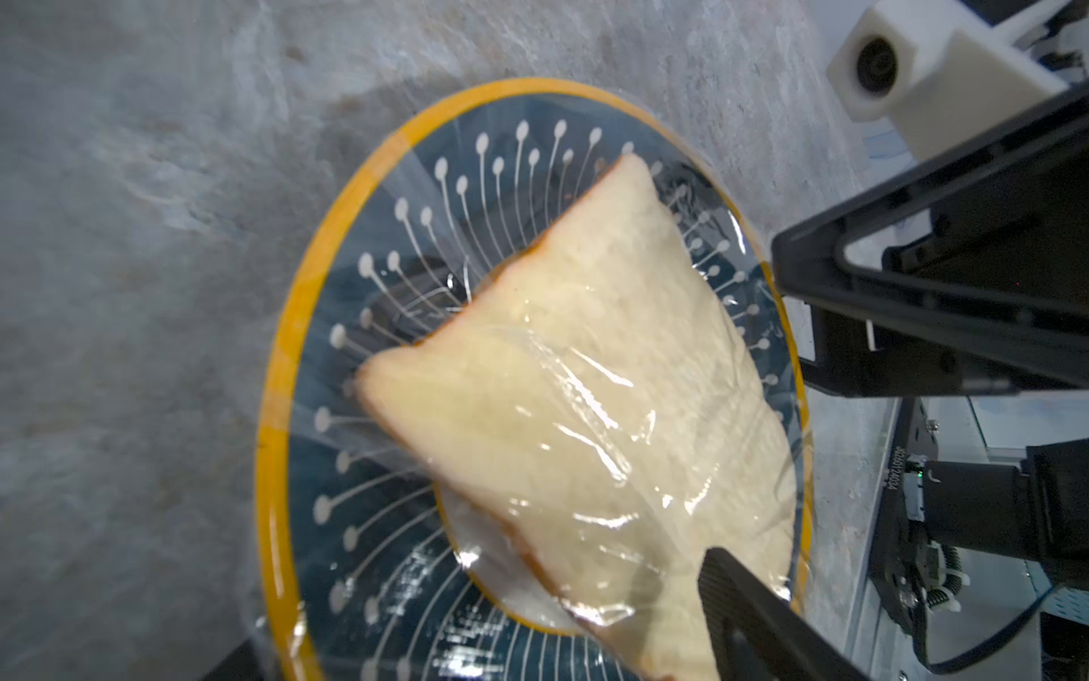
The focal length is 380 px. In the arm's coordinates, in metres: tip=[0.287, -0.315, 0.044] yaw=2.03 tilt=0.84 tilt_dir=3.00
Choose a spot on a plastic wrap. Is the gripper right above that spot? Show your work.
Plastic wrap: at (414, 585)
Where the gripper would land: (536, 561)
Gap right in the picture ≈ -0.026 m
Gap up in the picture ≈ -0.005 m
Picture right, in the arm's axes = (cos(yaw), sin(yaw)) = (cos(2.03), sin(2.03)) = (-0.443, 0.896)
Picture up, in the arm's axes = (-sin(yaw), cos(yaw)) = (-0.896, -0.443)
Move = gap right × picture right + gap up × picture up = -0.026 × (-0.443, 0.896) + (-0.005) × (-0.896, -0.443) = (0.016, -0.021) m
Target = tip + move = (0.287, -0.315) + (0.016, -0.021) = (0.303, -0.336) m
Distance to move = √(0.016² + (-0.021)²) = 0.026 m
Lined up (within 0.02 m)? 0.026 ≥ 0.02, so no
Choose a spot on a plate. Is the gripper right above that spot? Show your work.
Plate: at (380, 608)
Where the gripper would land: (536, 561)
Gap right in the picture ≈ -0.034 m
Gap up in the picture ≈ -0.008 m
Picture right, in the arm's axes = (cos(yaw), sin(yaw)) = (cos(2.03), sin(2.03)) = (-0.443, 0.896)
Picture up, in the arm's axes = (-sin(yaw), cos(yaw)) = (-0.896, -0.443)
Move = gap right × picture right + gap up × picture up = -0.034 × (-0.443, 0.896) + (-0.008) × (-0.896, -0.443) = (0.022, -0.027) m
Target = tip + move = (0.287, -0.315) + (0.022, -0.027) = (0.309, -0.342) m
Distance to move = √(0.022² + (-0.027)²) = 0.035 m
Lined up (within 0.02 m)? 0.035 ≥ 0.02, so no
